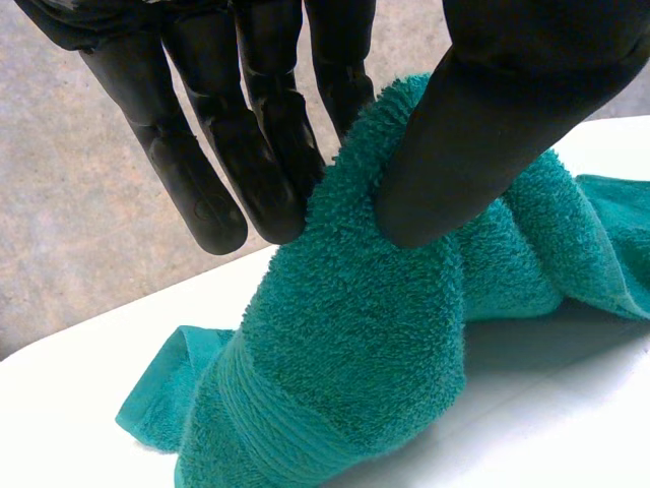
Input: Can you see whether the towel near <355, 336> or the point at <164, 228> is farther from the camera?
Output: The point at <164, 228>
